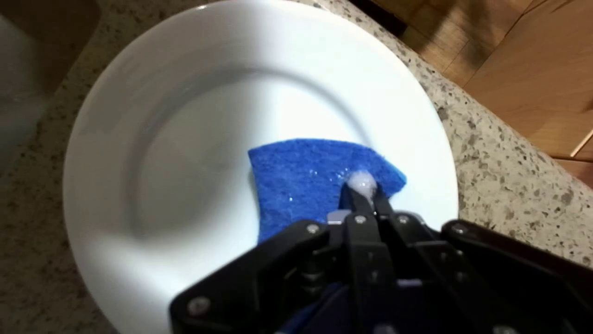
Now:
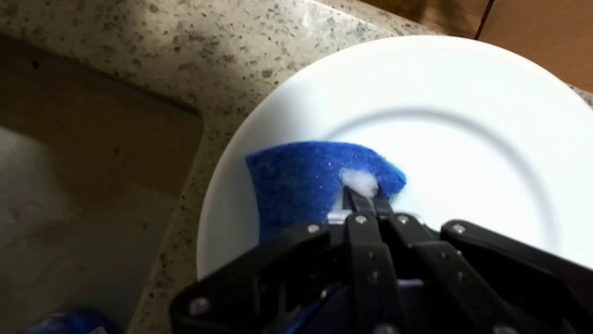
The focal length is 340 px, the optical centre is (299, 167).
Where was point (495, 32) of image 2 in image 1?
[507, 49]
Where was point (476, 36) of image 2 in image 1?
[492, 52]
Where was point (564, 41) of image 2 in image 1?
[550, 67]
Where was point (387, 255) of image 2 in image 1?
on the gripper
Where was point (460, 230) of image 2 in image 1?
on the gripper
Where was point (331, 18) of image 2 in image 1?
out of view
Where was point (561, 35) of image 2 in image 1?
[550, 61]
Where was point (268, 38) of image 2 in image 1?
out of view
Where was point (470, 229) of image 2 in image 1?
on the gripper
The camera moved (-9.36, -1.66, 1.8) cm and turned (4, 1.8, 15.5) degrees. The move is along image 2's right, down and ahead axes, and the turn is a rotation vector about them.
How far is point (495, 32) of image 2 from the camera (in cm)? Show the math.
Match in image 1: (507, 49)
Lens distortion: small
Corrected for the turn = (507, 49) rotated by (-4, -1.8, -15.5) degrees = (454, 29)
Parallax in x = 454 − 495 = -41 px
Pixels from centre = 454 − 299 = 155 px
Depth = (focal length × move right − pixels from centre × move ahead) / parallax = (340 × (-9.36) − 155 × 1.8) / (-41) = (-3182.4 − 279) / (-41) = -3461.4 / (-41) = 84.4 cm
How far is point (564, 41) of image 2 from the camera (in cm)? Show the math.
Match in image 1: (550, 67)
Lens distortion: small
Corrected for the turn = (550, 67) rotated by (-4, -1.8, -15.5) degrees = (497, 35)
Parallax in x = 497 − 564 = -67 px
Pixels from centre = 497 − 299 = 198 px
Depth = (focal length × move right − pixels from centre × move ahead) / parallax = (340 × (-9.36) − 198 × 1.8) / (-67) = (-3182.4 − 356.4) / (-67) = -3538.8 / (-67) = 52.8 cm
